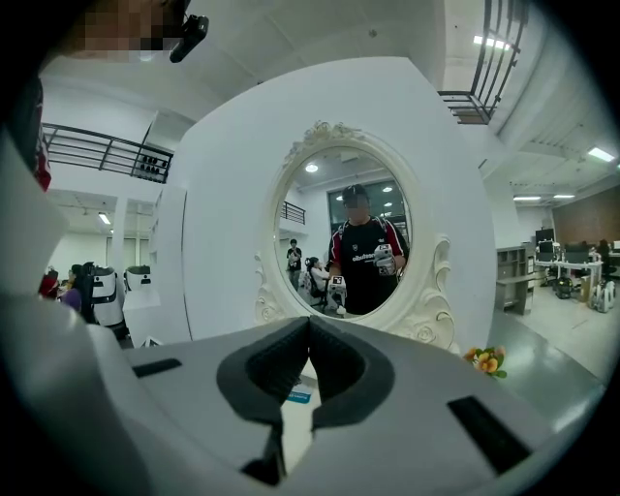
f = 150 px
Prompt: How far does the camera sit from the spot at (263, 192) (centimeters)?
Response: 55.7 centimeters

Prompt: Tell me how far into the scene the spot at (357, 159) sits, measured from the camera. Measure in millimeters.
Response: 411 millimeters

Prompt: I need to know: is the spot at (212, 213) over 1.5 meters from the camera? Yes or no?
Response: no

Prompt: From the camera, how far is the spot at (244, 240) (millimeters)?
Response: 608 millimeters

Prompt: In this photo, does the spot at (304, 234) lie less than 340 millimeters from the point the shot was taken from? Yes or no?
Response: no

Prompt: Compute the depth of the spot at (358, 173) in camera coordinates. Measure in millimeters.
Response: 418 millimeters

